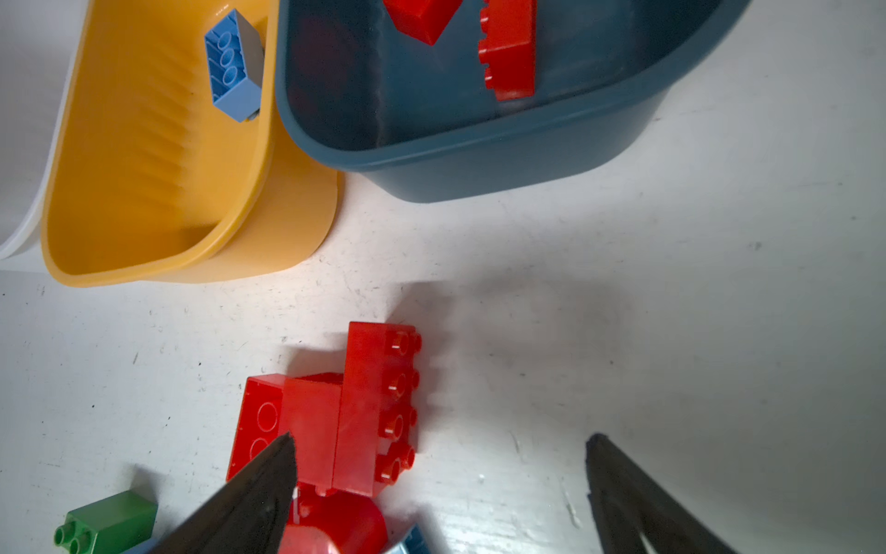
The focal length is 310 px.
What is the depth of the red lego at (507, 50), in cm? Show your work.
True size ≈ 2.5 cm
Edge pixels: (478, 50), (535, 50)
Apparent size = 535 - 478 = 57 px
Depth = focal length × true size / apparent size = 310 × 2.5 / 57 = 13.6 cm
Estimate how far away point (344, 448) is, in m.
0.13
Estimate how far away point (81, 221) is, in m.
0.18
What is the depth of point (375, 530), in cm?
14.1
